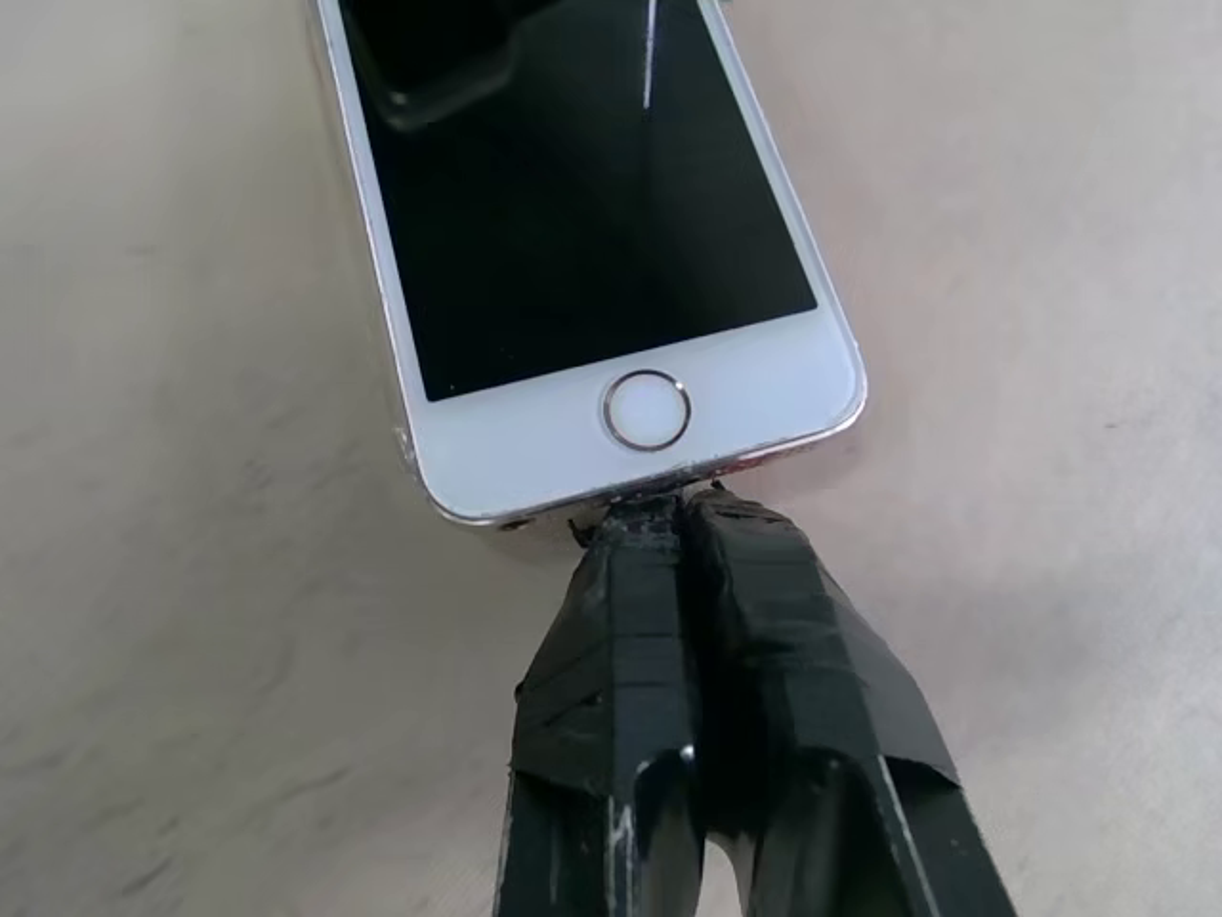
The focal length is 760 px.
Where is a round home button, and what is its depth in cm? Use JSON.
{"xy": [648, 407], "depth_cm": 9.5}
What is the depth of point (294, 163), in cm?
10.8
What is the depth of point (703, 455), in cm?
9.6
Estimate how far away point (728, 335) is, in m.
0.098
